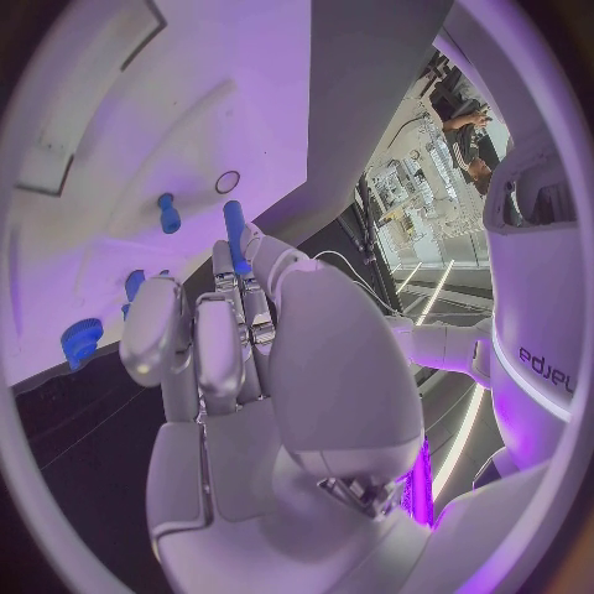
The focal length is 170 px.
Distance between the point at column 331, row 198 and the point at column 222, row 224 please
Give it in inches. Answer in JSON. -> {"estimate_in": 10.9}
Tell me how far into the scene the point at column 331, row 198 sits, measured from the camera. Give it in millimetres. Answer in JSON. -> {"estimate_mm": 358}
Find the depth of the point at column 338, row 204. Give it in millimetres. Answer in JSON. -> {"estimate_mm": 453}
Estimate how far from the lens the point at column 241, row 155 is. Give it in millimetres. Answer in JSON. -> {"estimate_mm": 106}
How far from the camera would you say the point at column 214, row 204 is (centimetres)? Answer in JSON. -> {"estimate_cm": 13.3}
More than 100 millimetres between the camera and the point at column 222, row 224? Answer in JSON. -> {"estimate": true}
